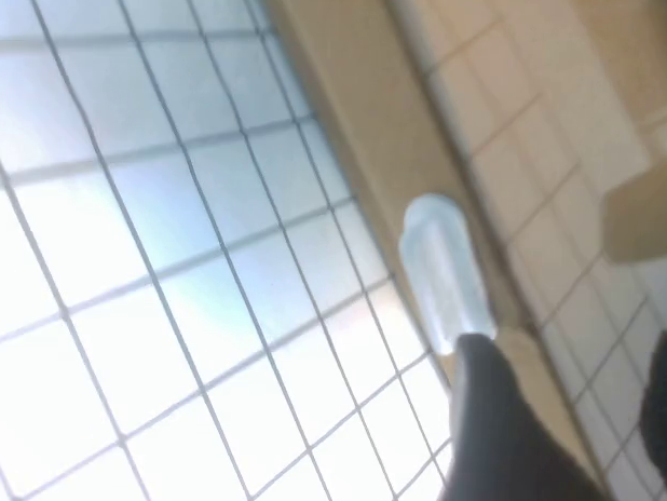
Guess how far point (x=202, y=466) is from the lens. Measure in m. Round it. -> I'd say 0.26 m.
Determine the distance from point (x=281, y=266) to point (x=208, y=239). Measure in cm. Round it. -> approx 4 cm
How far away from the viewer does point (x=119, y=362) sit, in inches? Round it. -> 10 in.
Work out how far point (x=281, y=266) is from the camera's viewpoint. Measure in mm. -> That's 325 mm.
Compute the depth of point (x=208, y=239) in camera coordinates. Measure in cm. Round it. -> Looks like 30 cm.
